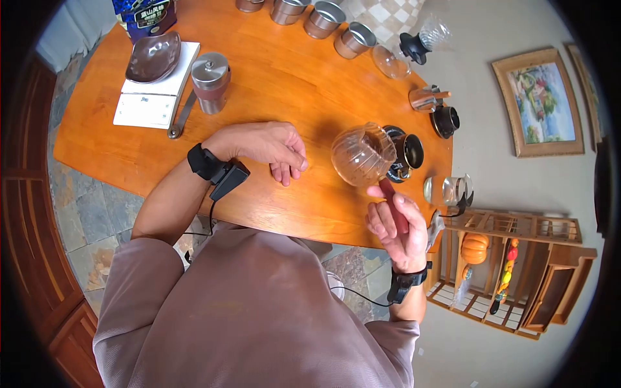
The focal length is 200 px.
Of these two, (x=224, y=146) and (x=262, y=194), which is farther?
(x=262, y=194)

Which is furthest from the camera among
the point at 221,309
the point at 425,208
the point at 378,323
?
the point at 425,208

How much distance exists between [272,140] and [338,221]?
0.222 m

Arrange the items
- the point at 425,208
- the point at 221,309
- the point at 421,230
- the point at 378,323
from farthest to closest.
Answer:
the point at 425,208 > the point at 378,323 > the point at 421,230 > the point at 221,309

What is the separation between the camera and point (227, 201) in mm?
327

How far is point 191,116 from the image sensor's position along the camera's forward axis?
11.54 inches

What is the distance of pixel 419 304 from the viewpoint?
298 mm

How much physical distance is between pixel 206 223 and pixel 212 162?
297 mm

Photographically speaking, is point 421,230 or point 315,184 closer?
point 421,230

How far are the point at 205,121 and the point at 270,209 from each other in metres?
0.200

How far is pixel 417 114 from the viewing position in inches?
20.30

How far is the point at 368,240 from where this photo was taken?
44.3 cm

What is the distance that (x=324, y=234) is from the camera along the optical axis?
398mm

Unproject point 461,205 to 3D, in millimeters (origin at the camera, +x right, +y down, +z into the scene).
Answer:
(423, 46, 414)

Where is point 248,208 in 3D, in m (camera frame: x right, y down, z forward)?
(-0.101, 0.037, 0.342)

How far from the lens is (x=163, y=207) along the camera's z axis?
8.83 inches

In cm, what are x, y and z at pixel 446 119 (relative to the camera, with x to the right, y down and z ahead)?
(47.9, -23.3, 52.4)

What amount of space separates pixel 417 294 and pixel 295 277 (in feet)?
0.788

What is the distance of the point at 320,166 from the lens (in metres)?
0.391

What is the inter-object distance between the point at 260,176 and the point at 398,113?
411 mm

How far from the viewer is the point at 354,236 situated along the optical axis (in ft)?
1.395

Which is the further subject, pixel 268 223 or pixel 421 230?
pixel 268 223

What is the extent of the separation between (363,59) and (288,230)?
18.66 inches
